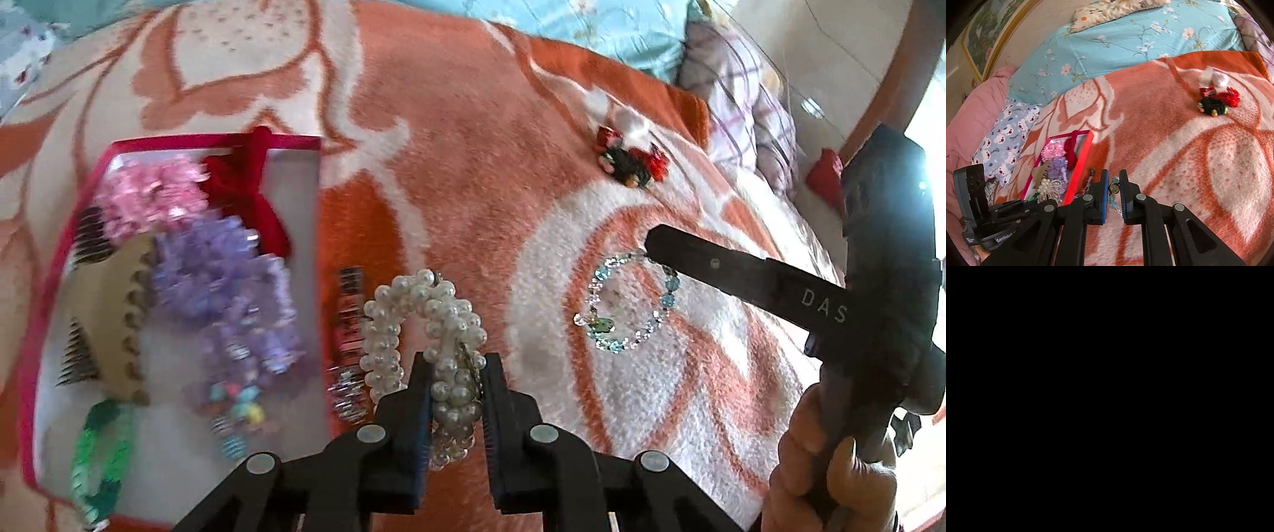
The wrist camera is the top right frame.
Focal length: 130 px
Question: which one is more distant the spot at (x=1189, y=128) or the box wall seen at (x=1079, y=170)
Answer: The box wall seen at (x=1079, y=170).

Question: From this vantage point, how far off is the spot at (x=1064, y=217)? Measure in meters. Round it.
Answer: 0.06 meters.

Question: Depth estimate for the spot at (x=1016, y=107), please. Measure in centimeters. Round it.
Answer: 59 centimeters.

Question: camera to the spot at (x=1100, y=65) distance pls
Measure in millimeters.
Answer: 476 millimeters.

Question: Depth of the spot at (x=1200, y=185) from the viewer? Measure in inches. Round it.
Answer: 6 inches.

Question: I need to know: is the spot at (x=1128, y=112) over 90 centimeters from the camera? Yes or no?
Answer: No.

